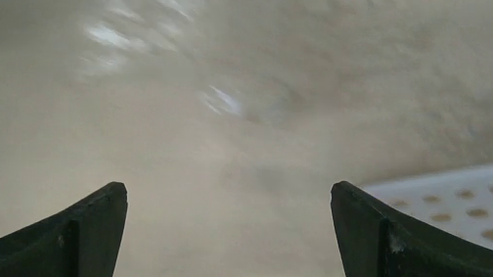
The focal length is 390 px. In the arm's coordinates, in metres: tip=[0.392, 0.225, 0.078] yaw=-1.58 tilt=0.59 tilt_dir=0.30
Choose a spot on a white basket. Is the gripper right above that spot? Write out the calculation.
White basket: at (484, 205)
Spot straight below the gripper: (253, 139)
Error right in the image ≈ 0.122 m
Error up in the image ≈ -0.029 m
Image right, in the arm's axes = (cos(yaw), sin(yaw)) = (cos(-1.58), sin(-1.58)) = (-0.009, -1.000)
Image up, in the arm's axes = (-sin(yaw), cos(yaw)) = (1.000, -0.009)
Move = error right * image right + error up * image up = 0.122 * (-0.009, -1.000) + (-0.029) * (1.000, -0.009) = (-0.030, -0.122) m
New position = tip + move = (0.392, 0.225) + (-0.030, -0.122) = (0.362, 0.103) m
Distance to move = sqrt((-0.030)^2 + (-0.122)^2) = 0.126 m
Lined up (within 0.02 m)? 0.126 >= 0.02, so no
